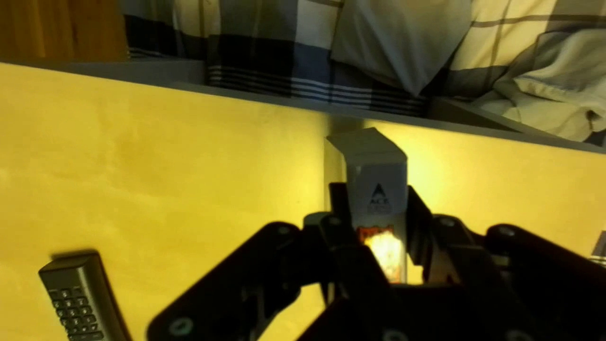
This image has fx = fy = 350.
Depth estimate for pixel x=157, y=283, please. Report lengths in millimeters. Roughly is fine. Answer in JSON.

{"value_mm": 339}

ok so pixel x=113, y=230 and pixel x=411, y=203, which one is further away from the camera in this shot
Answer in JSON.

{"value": "pixel x=113, y=230"}

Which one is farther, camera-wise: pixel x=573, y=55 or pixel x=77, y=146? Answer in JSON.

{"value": "pixel x=573, y=55"}

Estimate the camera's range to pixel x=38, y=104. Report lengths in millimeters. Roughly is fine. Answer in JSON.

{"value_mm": 299}

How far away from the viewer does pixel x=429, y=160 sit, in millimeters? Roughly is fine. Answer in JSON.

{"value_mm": 267}

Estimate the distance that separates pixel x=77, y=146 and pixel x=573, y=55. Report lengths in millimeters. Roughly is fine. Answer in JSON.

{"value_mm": 690}

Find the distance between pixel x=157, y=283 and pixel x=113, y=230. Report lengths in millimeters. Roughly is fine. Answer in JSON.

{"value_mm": 66}

